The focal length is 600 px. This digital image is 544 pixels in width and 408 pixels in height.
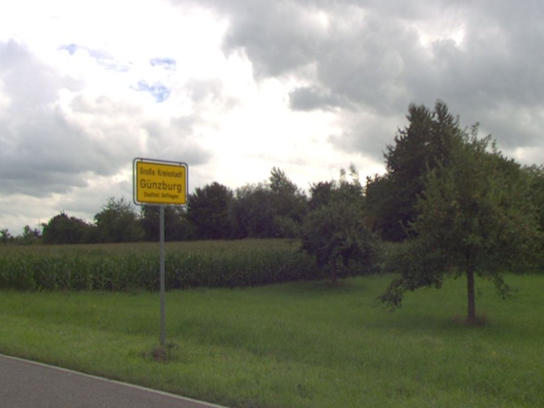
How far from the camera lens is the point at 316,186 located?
7613cm

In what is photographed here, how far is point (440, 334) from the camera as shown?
13.8 meters

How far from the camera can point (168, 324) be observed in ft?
41.4

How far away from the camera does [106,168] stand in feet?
28.5

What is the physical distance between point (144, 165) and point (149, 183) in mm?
266

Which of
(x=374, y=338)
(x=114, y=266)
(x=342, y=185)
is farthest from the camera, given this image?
(x=342, y=185)

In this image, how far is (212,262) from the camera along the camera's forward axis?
3187 centimetres

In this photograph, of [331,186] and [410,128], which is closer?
[410,128]

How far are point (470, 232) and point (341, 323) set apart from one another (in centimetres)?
428

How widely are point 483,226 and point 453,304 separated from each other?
777 cm

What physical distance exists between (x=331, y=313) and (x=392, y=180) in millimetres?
36667

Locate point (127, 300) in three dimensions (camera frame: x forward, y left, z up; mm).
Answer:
(23405, 5694, -3712)

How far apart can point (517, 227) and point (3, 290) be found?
69.0ft

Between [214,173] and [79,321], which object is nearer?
[214,173]

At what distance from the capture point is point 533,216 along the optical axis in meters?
16.2

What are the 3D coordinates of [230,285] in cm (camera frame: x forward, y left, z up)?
(3160, 218, -424)

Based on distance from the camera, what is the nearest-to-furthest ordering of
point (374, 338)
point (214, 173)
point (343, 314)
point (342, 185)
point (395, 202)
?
point (214, 173) → point (374, 338) → point (343, 314) → point (395, 202) → point (342, 185)

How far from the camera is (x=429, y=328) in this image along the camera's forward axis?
15.5 metres

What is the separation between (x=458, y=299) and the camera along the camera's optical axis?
24729 mm

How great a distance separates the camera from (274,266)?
111 feet

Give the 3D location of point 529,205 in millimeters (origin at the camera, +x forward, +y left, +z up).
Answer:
(17095, -7361, -49)

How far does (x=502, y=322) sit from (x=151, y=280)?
17.2 metres

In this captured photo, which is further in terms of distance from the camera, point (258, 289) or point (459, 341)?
point (258, 289)
